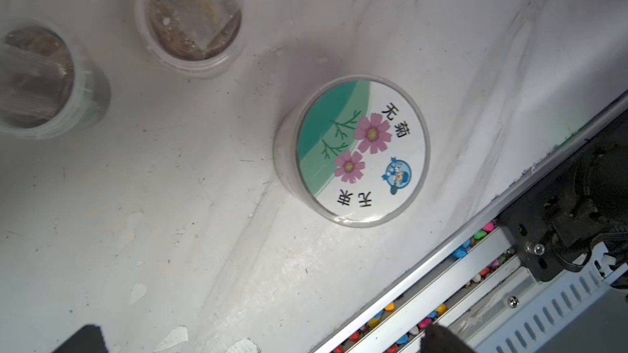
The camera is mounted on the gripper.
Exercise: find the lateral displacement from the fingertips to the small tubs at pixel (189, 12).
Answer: Left by 4.8 centimetres.
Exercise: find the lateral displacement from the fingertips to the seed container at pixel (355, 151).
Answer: Right by 5.1 centimetres.
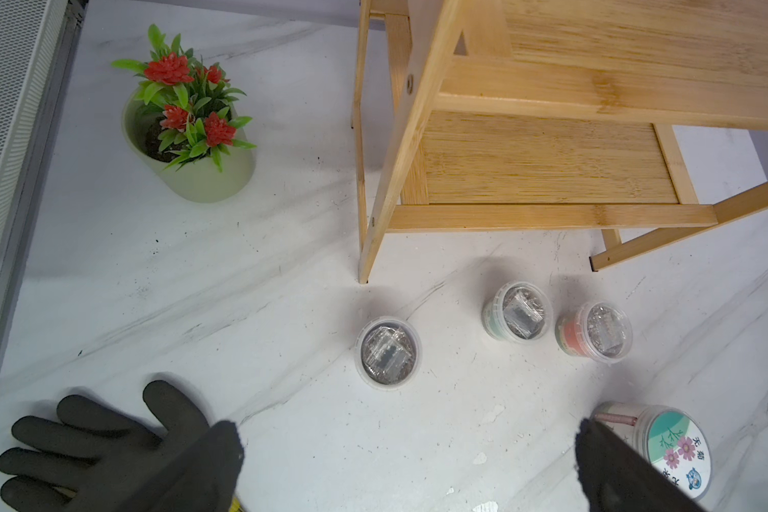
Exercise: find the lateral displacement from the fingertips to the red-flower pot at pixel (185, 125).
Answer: Left by 19.9 centimetres.
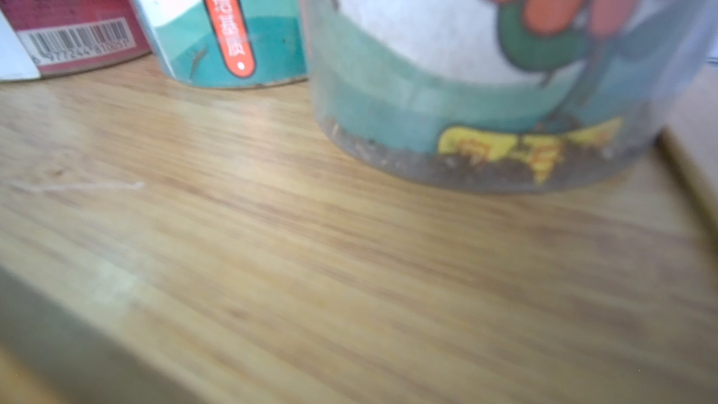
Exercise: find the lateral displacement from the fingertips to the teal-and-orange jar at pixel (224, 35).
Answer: Left by 4.1 centimetres.
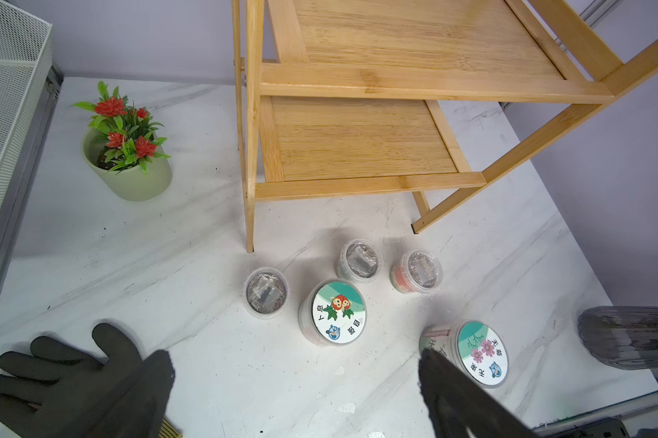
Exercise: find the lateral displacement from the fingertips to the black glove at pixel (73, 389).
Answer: Left by 27.8 centimetres.
